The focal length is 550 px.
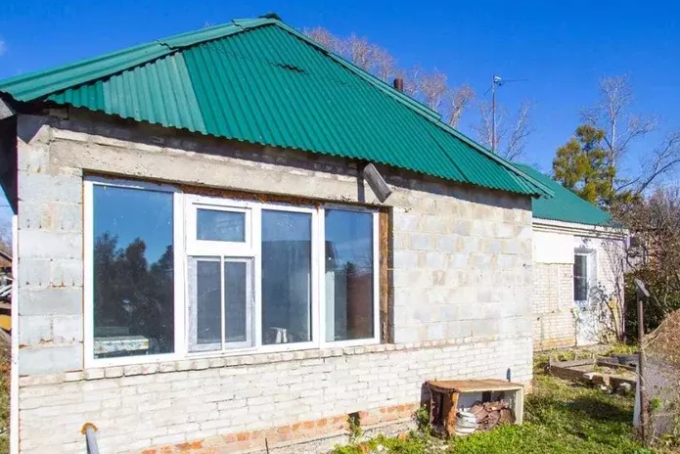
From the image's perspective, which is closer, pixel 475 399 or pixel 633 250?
pixel 475 399

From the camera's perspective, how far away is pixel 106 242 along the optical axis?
4.95m

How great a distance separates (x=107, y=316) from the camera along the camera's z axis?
16.1 ft

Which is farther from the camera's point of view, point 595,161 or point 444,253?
point 595,161

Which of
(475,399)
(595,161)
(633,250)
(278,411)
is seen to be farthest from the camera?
(595,161)

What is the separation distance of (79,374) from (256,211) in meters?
2.13

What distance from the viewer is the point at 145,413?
192 inches

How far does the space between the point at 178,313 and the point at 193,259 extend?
20.3 inches

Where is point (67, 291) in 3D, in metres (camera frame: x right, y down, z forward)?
(-2.20, 0.53, 4.64)

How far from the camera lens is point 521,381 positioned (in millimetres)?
7652

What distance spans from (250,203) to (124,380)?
1.99 meters

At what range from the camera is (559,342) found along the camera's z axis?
13315mm

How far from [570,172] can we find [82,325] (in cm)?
2628

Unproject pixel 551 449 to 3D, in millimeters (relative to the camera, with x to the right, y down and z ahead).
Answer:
(2375, 2501, 5858)

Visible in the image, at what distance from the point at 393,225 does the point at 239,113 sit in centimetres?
214

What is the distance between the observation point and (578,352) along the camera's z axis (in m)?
12.3

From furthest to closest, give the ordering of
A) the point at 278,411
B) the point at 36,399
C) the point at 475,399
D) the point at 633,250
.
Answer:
the point at 633,250 > the point at 475,399 > the point at 278,411 > the point at 36,399

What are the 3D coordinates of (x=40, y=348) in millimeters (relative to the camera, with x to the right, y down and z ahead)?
(-2356, 973, 4519)

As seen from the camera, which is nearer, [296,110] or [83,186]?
[83,186]

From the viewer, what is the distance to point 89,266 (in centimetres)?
482

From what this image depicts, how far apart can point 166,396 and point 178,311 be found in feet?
2.50

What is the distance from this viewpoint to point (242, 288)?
18.1 feet

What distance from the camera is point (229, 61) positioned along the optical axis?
6313 mm
